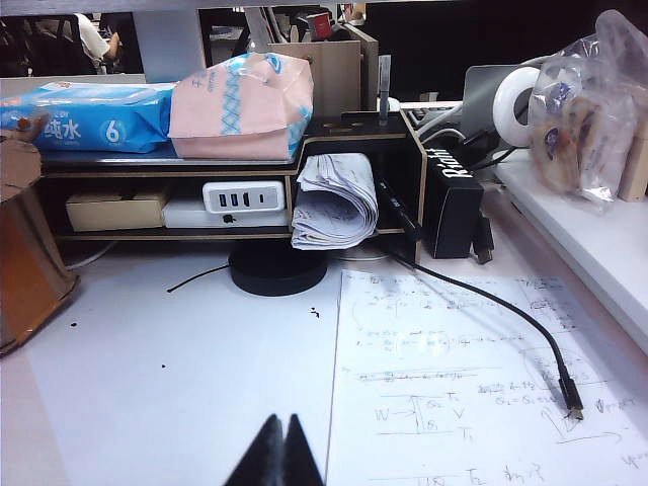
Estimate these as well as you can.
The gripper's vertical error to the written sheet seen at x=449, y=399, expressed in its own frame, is 0.176 m down.
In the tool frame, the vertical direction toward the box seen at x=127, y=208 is down.
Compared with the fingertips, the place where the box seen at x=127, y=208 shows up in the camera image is higher.
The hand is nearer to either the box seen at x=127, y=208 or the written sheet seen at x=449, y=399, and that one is the written sheet.
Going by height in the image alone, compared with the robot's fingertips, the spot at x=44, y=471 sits lower.
